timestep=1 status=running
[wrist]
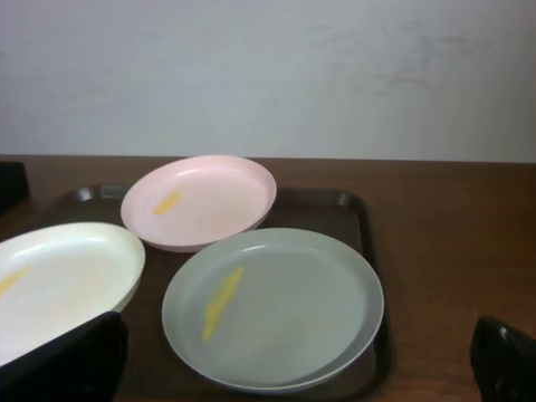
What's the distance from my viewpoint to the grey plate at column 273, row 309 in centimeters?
32.4 cm

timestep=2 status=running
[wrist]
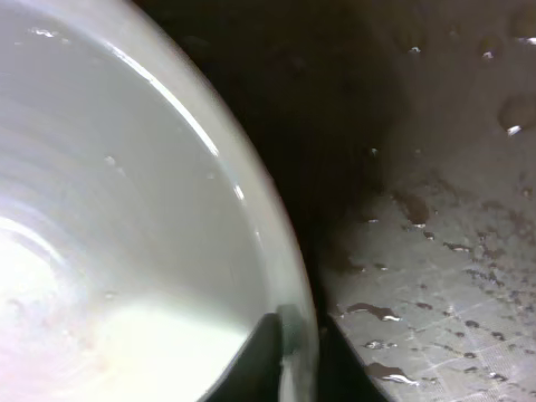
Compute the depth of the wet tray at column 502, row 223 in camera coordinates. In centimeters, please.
8.0 cm

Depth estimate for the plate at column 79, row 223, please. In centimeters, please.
10.4 cm

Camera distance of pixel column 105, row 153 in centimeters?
9.7 cm

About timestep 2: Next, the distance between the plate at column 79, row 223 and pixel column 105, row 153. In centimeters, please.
2.3 cm

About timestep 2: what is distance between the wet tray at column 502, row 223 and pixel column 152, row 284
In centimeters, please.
9.3 cm

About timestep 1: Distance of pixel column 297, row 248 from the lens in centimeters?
39.2 cm

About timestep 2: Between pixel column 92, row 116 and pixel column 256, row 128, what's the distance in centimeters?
4.2 cm

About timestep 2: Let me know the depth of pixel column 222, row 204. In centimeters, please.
9.5 cm

